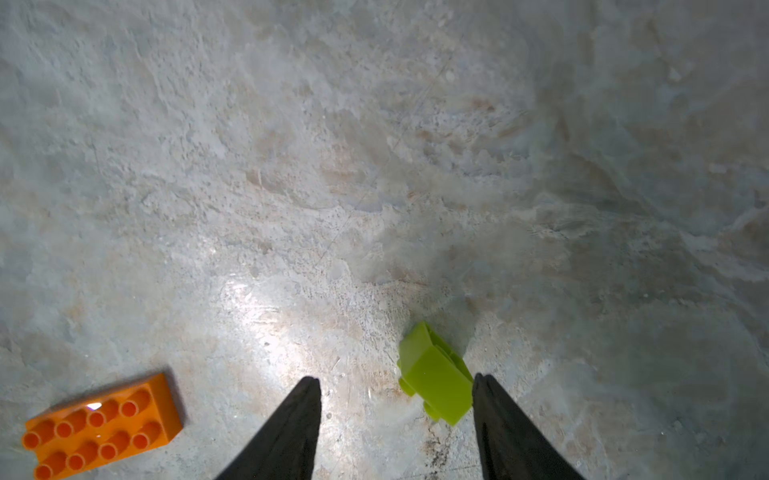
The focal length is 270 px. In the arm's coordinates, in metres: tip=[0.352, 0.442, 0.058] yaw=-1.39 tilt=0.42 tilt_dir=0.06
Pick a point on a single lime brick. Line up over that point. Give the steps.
Single lime brick: at (434, 376)
Going straight down, the gripper lands at: (388, 334)
Offset right in the picture ≈ 0.019 m
Offset up in the picture ≈ -0.008 m
Picture right, in the arm's axes = (cos(yaw), sin(yaw)) = (cos(-1.39), sin(-1.39)) = (0.180, -0.984)
Picture up, in the arm's axes = (-sin(yaw), cos(yaw)) = (0.984, 0.180)
Move = offset right * picture right + offset up * picture up = 0.019 * (0.180, -0.984) + (-0.008) * (0.984, 0.180) = (-0.004, -0.020) m
New position = tip + move = (0.352, 0.442) + (-0.004, -0.020) = (0.348, 0.422) m
Distance to move = sqrt((-0.004)^2 + (-0.020)^2) = 0.02040 m
Lined up before moving (within 0.02 m)? 0.02040 >= 0.02, so no
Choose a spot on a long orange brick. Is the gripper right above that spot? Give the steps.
Long orange brick: at (103, 427)
Going straight down, the gripper lands at: (388, 334)
Offset right in the picture ≈ -0.142 m
Offset up in the picture ≈ -0.040 m
Picture right, in the arm's axes = (cos(yaw), sin(yaw)) = (cos(-1.39), sin(-1.39)) = (0.180, -0.984)
Picture up, in the arm's axes = (-sin(yaw), cos(yaw)) = (0.984, 0.180)
Move = offset right * picture right + offset up * picture up = -0.142 * (0.180, -0.984) + (-0.040) * (0.984, 0.180) = (-0.065, 0.133) m
New position = tip + move = (0.352, 0.442) + (-0.065, 0.133) = (0.287, 0.575) m
Distance to move = sqrt((-0.065)^2 + 0.133^2) = 0.148 m
Lined up (within 0.02 m)? 0.148 >= 0.02, so no
